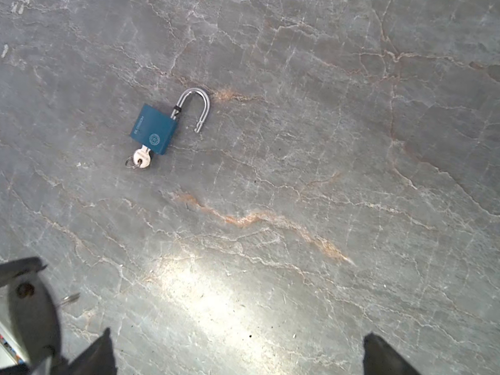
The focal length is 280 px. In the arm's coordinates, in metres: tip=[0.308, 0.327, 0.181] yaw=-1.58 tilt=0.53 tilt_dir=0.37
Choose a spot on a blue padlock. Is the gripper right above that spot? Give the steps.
Blue padlock: at (153, 128)
Spot straight below the gripper: (273, 252)
Gap right in the picture ~ -0.114 m
Gap up in the picture ~ 0.110 m
Picture right, in the arm's axes = (cos(yaw), sin(yaw)) = (cos(-1.58), sin(-1.58)) = (-0.009, -1.000)
Picture up, in the arm's axes = (-sin(yaw), cos(yaw)) = (1.000, -0.009)
Move = gap right * picture right + gap up * picture up = -0.114 * (-0.009, -1.000) + 0.110 * (1.000, -0.009) = (0.111, 0.113) m
Target = tip + move = (0.308, 0.327) + (0.111, 0.113) = (0.419, 0.440) m
Distance to move = sqrt(0.111**2 + 0.113**2) = 0.158 m
Lined up (within 0.02 m)? 0.158 >= 0.02, so no
